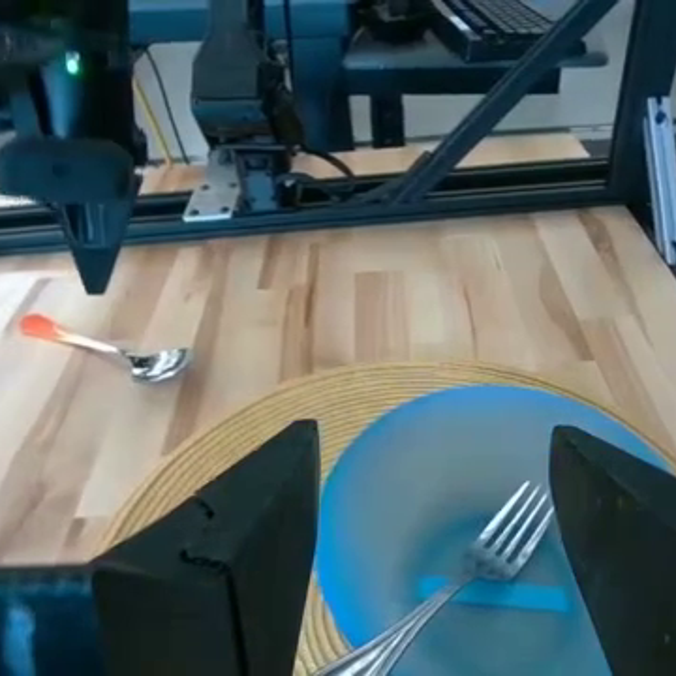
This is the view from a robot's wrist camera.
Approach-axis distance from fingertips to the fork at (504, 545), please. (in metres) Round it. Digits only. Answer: 0.18
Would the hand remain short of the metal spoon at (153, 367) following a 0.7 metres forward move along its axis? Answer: No.
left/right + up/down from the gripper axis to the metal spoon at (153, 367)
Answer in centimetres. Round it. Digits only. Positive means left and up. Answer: (19, -12)
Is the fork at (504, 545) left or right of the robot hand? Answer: right
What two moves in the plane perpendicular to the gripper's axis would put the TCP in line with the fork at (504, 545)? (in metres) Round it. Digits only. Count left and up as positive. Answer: (-0.05, -0.16)
